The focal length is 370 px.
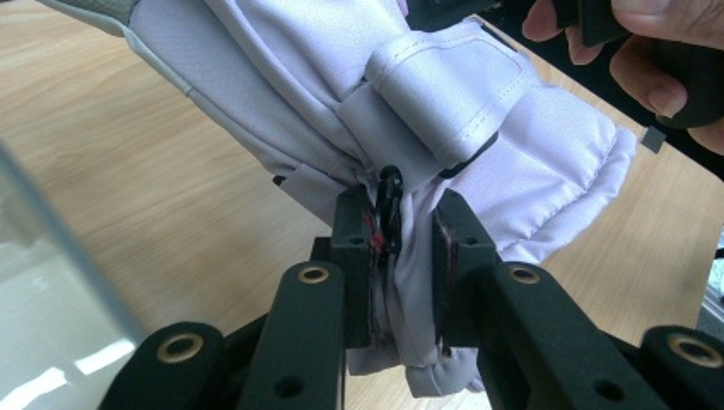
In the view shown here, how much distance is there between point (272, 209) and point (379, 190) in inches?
7.41

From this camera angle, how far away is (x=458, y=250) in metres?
0.078

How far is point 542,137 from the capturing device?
0.422 feet

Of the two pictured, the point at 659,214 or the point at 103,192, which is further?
the point at 659,214

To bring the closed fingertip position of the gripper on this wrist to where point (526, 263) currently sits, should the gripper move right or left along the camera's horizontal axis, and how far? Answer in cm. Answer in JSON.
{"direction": "right", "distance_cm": 2.4}

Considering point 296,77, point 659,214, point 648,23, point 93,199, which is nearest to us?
point 296,77

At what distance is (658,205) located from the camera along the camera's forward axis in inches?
14.29

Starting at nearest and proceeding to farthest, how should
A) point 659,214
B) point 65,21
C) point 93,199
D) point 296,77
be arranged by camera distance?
point 296,77
point 93,199
point 65,21
point 659,214

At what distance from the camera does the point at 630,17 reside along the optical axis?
0.122m

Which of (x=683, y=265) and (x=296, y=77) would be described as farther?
(x=683, y=265)

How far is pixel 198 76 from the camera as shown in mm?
103

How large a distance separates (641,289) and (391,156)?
0.314 m

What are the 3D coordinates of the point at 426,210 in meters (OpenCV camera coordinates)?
(0.017, 0.001, 0.097)

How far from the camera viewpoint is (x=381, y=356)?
0.328ft

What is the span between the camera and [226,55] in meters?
0.103

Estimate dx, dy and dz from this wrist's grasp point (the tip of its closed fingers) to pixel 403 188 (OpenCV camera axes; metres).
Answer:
(0.001, -0.012, -0.020)

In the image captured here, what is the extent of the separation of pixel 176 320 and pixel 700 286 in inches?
16.25

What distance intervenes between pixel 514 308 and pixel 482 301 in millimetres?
14

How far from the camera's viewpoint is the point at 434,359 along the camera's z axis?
93 mm

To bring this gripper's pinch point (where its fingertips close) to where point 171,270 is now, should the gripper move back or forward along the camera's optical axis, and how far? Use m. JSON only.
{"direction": "forward", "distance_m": 0.115}

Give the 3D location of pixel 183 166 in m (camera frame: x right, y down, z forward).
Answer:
(-0.131, -0.029, 0.271)

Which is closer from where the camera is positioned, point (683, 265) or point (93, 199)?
point (93, 199)

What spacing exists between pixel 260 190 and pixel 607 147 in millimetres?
217

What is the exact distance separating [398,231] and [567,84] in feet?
1.500

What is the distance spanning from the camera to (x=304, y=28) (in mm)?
92

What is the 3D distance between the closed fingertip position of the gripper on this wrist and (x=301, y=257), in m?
0.151

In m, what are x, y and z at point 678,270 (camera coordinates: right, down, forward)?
(0.277, 0.057, 0.322)
